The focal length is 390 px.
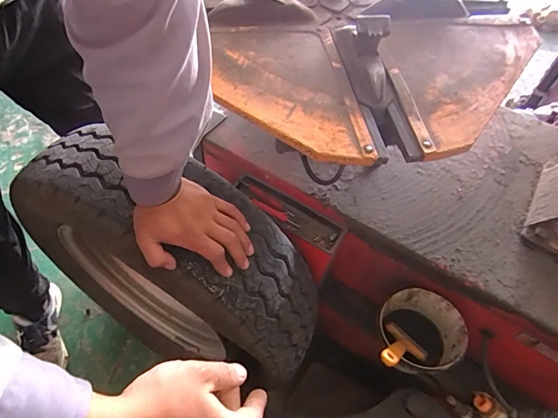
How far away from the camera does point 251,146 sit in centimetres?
72.5

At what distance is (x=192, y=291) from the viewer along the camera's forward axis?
51.6 cm

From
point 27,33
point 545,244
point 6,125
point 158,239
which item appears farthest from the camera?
point 6,125

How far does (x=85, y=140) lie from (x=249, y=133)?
11.40 inches

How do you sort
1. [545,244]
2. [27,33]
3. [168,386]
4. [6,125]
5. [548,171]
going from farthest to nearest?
[6,125], [548,171], [545,244], [27,33], [168,386]

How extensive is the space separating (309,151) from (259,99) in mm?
108

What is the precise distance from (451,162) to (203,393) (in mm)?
619

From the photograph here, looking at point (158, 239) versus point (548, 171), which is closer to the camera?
point (158, 239)

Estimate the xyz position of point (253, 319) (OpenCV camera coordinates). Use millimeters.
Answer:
(-38, 156, 546)

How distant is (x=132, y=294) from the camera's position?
3.001 ft

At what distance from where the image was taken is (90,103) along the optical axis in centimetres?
71.4

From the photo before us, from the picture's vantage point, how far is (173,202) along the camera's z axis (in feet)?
1.62

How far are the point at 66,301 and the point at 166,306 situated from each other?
0.33 metres

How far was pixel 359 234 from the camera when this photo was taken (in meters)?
0.65

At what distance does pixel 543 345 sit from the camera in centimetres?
59.6

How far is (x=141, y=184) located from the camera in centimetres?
47.3

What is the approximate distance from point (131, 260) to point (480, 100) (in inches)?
20.44

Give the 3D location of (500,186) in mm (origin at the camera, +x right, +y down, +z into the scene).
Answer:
(389, -40, 719)

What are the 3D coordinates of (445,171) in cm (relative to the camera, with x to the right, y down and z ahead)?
(29.7, -6.7, 72.6)

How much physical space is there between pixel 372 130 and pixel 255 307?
286 millimetres

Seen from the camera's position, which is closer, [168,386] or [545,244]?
[168,386]

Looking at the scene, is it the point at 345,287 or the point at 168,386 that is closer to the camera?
the point at 168,386

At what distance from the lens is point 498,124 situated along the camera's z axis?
0.81 meters
